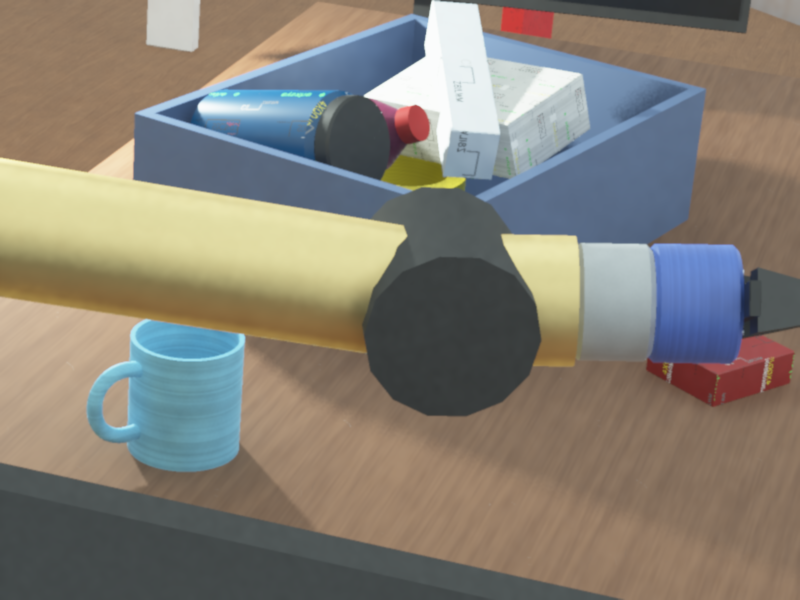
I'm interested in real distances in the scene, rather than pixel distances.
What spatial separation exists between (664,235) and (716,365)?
321mm

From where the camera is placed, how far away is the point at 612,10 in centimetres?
207.0

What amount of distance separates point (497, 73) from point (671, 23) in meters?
0.306

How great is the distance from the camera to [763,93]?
2.262 metres

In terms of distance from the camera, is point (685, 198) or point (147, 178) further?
point (685, 198)

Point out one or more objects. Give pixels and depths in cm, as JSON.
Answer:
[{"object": "box", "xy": [462, 91], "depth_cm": 176.7}]

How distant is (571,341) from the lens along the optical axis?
1.137 meters

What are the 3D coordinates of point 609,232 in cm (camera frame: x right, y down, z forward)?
(17.1, -5.5, 176.8)

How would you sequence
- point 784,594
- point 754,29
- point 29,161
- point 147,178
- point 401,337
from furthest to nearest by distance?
point 754,29, point 29,161, point 147,178, point 784,594, point 401,337

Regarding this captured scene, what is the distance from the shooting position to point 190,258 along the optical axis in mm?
1102

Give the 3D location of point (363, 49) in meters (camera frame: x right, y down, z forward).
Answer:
(-0.032, -0.222, 1.923)

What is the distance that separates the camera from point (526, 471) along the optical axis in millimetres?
1445

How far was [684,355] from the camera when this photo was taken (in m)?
1.149

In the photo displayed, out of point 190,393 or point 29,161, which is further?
point 29,161

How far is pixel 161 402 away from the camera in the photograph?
1.390 meters

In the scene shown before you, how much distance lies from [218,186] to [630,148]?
0.341 metres

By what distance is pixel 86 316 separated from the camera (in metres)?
1.618

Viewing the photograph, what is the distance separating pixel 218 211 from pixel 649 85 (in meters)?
0.830
